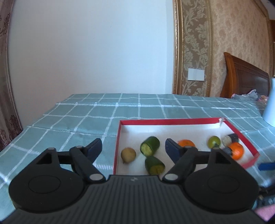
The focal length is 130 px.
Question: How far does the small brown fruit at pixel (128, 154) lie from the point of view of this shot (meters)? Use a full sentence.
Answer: The small brown fruit at pixel (128, 154) lies at roughly 0.216 meters from the camera.

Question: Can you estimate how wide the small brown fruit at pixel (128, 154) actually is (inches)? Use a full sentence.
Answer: To grasp the small brown fruit at pixel (128, 154), the gripper must open about 1.1 inches.

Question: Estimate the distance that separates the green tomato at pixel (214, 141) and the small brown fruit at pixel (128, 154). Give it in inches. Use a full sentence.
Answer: The estimated distance from the small brown fruit at pixel (128, 154) to the green tomato at pixel (214, 141) is 7.5 inches.

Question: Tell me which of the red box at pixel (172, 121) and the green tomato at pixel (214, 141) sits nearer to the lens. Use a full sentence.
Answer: Between the red box at pixel (172, 121) and the green tomato at pixel (214, 141), the one that comes first in depth is the green tomato.

